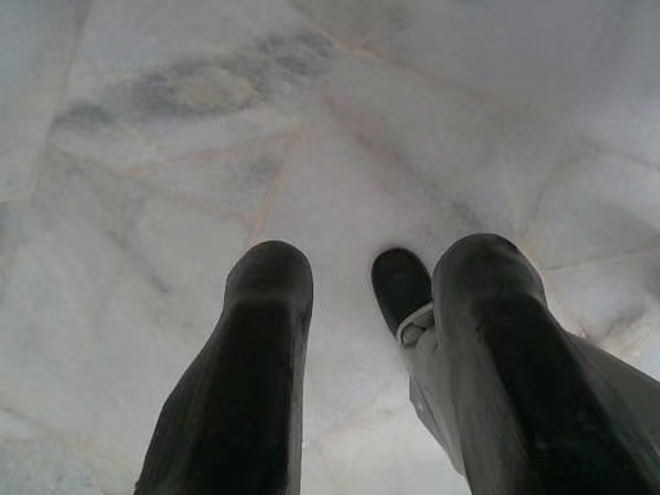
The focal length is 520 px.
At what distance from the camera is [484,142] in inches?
23.00

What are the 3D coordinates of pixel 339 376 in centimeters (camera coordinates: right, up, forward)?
(1.2, -15.8, 63.3)

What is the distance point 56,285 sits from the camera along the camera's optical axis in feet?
2.222

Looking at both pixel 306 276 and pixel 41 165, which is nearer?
pixel 306 276

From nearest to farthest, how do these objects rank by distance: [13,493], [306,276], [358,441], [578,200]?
1. [306,276]
2. [578,200]
3. [358,441]
4. [13,493]

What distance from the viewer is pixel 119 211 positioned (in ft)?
2.146

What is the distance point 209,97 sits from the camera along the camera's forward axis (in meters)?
0.624

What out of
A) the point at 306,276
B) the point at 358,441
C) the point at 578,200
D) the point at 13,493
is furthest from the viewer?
the point at 13,493

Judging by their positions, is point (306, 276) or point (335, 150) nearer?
point (306, 276)

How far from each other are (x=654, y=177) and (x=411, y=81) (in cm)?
29.0

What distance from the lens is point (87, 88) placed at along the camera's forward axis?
64.6 centimetres

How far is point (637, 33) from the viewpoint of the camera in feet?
1.809

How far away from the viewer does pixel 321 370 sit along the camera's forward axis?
2.086 ft

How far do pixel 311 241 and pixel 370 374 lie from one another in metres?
0.176

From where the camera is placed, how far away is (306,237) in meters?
0.622

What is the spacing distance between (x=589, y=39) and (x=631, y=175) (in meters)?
0.158

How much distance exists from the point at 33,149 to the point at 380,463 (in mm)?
593

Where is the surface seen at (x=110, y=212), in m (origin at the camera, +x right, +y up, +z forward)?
(-0.278, 0.044, 0.656)

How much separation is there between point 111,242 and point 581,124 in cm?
58.0

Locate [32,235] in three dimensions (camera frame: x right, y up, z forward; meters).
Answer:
(-0.389, 0.015, 0.676)

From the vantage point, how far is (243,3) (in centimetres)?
60.8

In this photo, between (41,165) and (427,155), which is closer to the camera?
(427,155)

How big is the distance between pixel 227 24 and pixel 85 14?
0.605 ft
